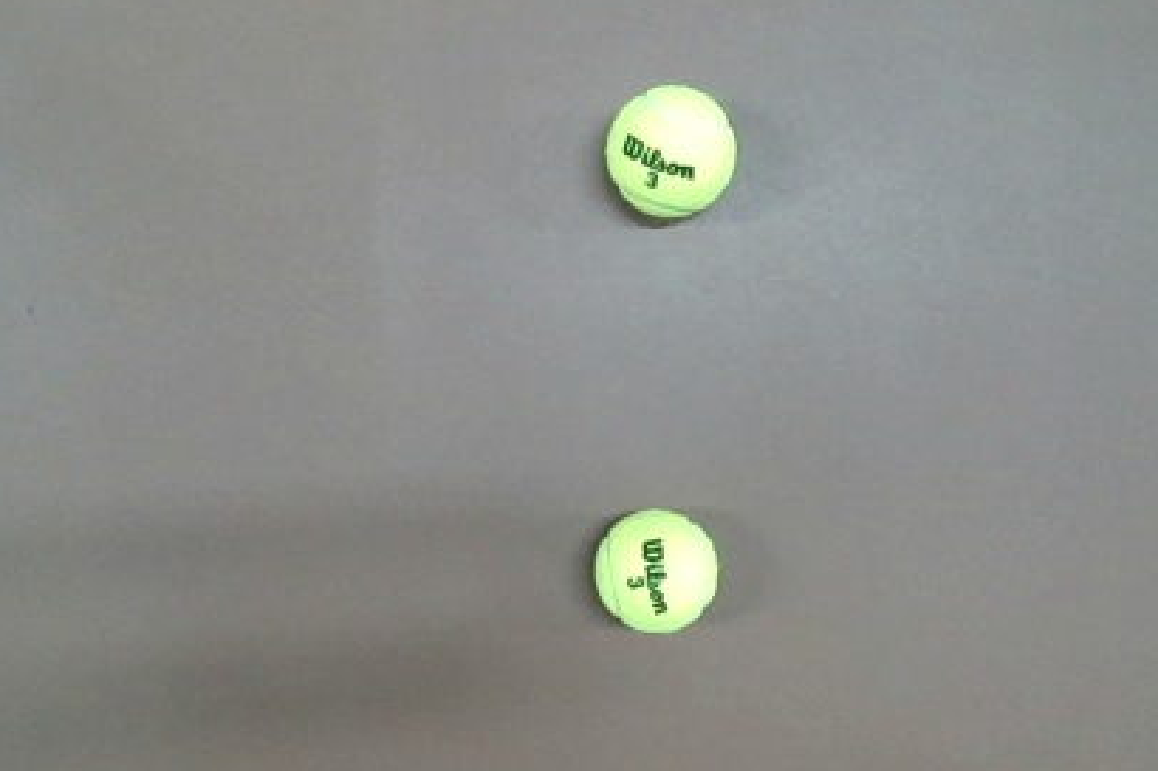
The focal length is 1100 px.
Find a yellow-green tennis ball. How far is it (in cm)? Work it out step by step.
Pixel: (670, 148)
Opposite edges: (672, 86), (672, 218)
Span in the image = 218 - 86 = 132 px
Actual span ≈ 6.8 cm
Distance from the camera = focal length * actual span / span in the image = 1100 * 6.8 / 132 = 56.7 cm
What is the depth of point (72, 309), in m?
0.631
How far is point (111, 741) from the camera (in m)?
0.662
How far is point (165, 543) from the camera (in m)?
0.648
